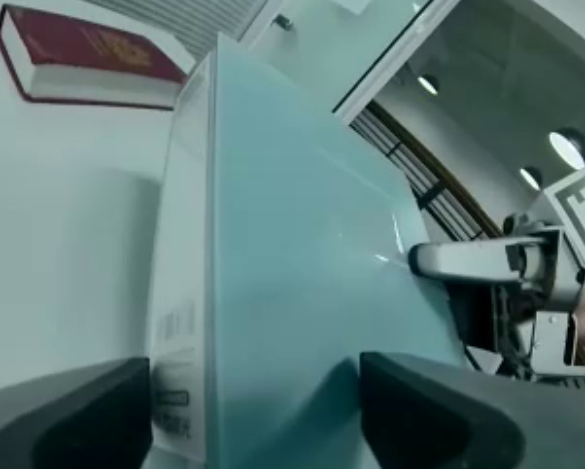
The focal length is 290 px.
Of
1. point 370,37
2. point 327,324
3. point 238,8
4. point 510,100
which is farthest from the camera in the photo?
point 510,100

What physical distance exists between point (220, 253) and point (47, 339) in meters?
0.12

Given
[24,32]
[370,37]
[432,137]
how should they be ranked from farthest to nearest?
[432,137] → [370,37] → [24,32]

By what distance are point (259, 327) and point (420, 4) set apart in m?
2.02

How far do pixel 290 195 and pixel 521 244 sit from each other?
7.29 inches

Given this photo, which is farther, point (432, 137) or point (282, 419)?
point (432, 137)

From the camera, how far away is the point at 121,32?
31.4 centimetres

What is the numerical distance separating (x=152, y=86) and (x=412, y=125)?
21.075 ft

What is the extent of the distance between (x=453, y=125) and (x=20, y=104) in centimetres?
661.0

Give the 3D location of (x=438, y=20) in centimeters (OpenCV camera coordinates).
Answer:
(91.0, -125.4, 144.7)

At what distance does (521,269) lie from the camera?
0.623 feet

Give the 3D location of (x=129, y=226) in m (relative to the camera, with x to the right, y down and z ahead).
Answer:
(-0.121, -0.005, 0.199)

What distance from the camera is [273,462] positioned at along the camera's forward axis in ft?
0.23

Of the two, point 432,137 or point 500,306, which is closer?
point 500,306

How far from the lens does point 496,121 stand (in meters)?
4.73

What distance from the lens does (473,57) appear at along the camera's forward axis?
13.069 feet

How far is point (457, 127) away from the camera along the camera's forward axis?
537.8 centimetres

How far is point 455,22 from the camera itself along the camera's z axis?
146.35 inches

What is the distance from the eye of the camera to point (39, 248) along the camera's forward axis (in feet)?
0.45

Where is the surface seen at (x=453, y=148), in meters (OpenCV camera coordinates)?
(3.278, -1.671, 5.510)

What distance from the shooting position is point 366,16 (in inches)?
60.97

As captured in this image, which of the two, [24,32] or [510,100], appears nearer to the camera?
[24,32]

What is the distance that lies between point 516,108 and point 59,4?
225.94 inches
